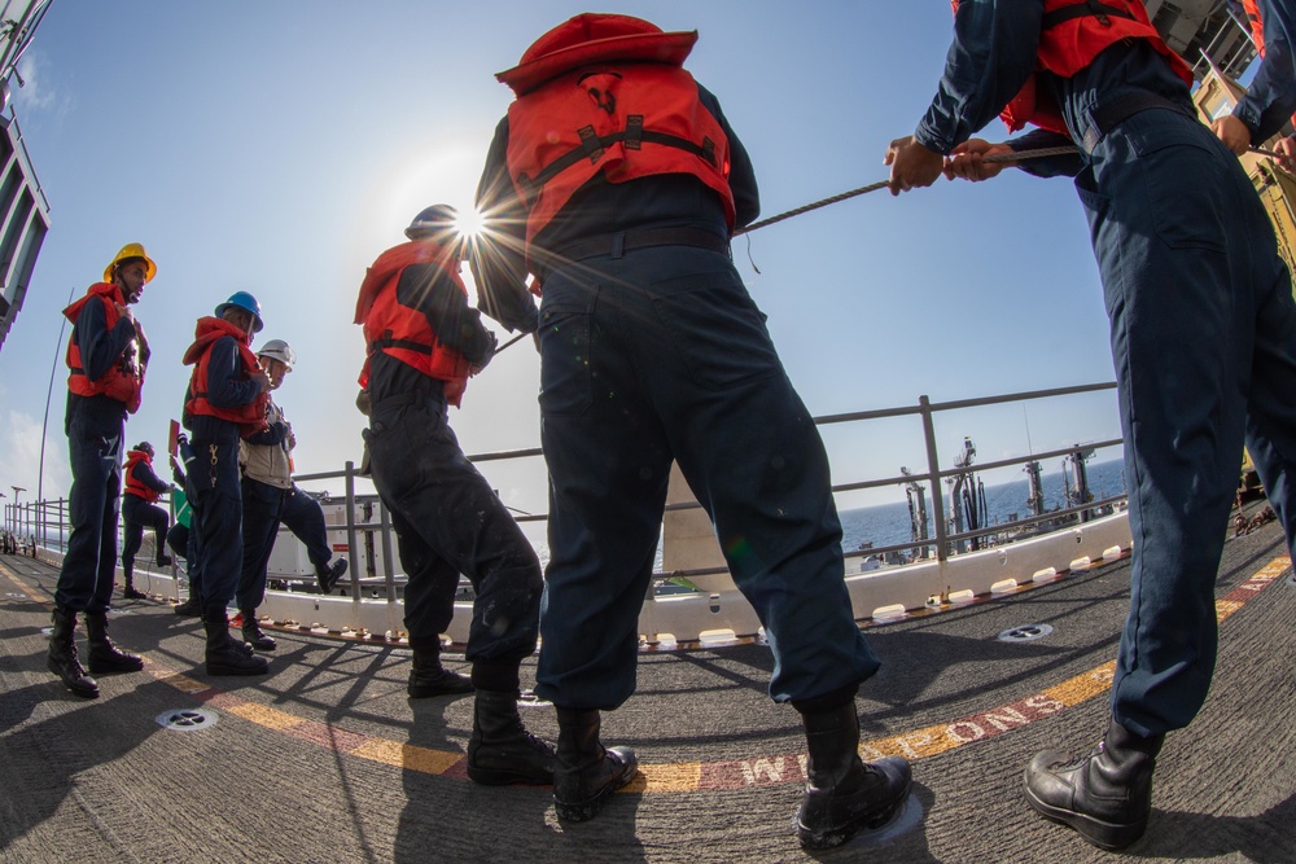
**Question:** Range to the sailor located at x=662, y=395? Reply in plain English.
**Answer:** Maybe 1.36 m.

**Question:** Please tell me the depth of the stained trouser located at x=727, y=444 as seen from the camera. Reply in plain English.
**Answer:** It's about 1.31 m away.

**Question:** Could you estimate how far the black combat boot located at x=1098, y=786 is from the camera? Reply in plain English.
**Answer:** About 1.14 m.

